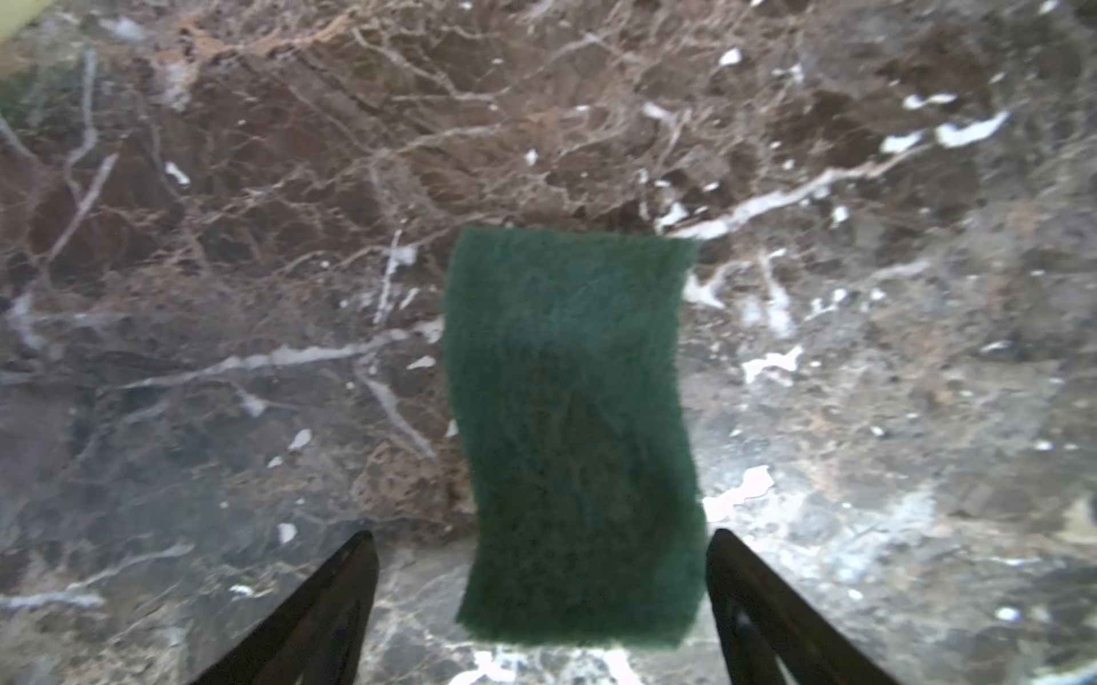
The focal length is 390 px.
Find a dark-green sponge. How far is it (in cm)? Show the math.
Pixel: (561, 305)
Endpoints: (461, 441), (685, 432)
Apparent size = sqrt((685 - 461)**2 + (441 - 432)**2) = 224 px
Physical size ~ 6.2 cm
Depth = focal length * physical size / apparent size = 390 * 6.2 / 224 = 10.8 cm
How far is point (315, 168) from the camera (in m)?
0.132
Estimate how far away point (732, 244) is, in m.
0.127
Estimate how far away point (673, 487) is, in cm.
10.7
